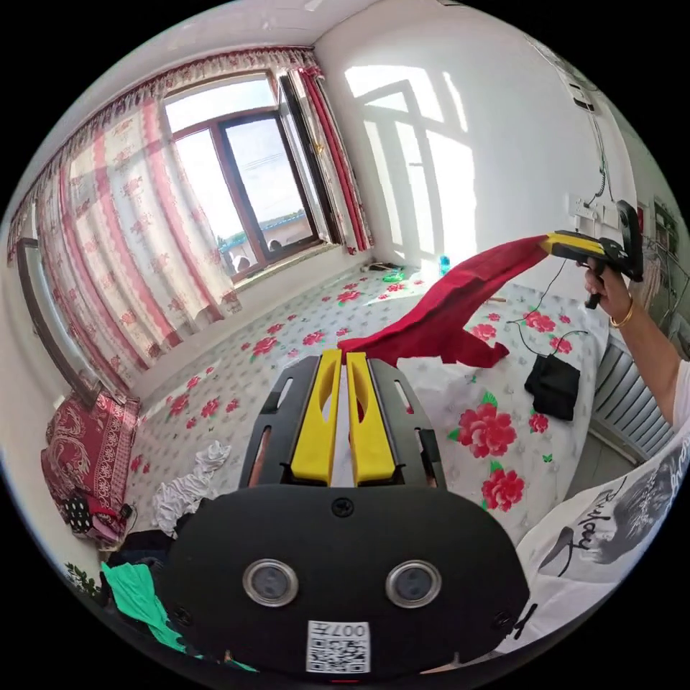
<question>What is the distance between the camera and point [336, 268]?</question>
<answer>7 ft</answer>
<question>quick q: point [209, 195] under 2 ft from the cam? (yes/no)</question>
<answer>no</answer>
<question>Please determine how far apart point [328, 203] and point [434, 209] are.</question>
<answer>3 ft</answer>
